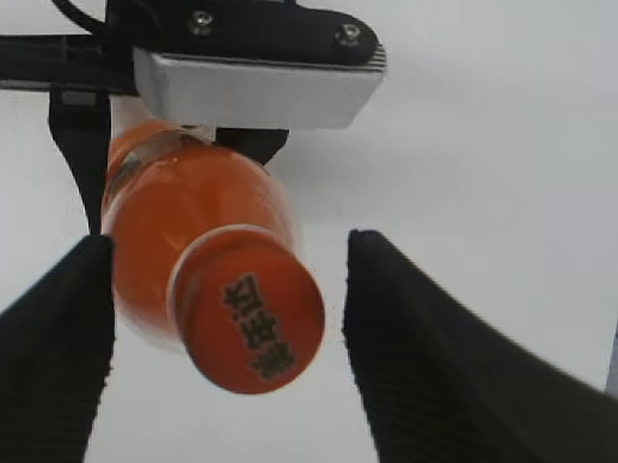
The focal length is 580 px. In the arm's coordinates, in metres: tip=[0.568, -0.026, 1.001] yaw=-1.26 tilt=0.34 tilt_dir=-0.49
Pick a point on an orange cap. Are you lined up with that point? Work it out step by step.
Orange cap: pixel (256, 326)
Going straight down, the gripper lands at: (235, 278)
Gap right in the image ≈ 0.002 m
Gap up in the image ≈ -0.007 m
Image right, in the arm's axes = (cos(yaw), sin(yaw)) = (cos(-1.26), sin(-1.26)) = (0.306, -0.952)
Image up, in the arm's axes = (-sin(yaw), cos(yaw)) = (0.952, 0.306)
Move = gap right · image right + gap up · image up = 0.002 · (0.306, -0.952) + (-0.007) · (0.952, 0.306) = (-0.006, -0.004) m
Goal = tip + move = (0.568, -0.026) + (-0.006, -0.004) = (0.562, -0.030) m
Distance to move = √((-0.006)² + (-0.004)²) = 0.007 m
Lined up (within 0.02 m)? 0.007 < 0.02, so yes
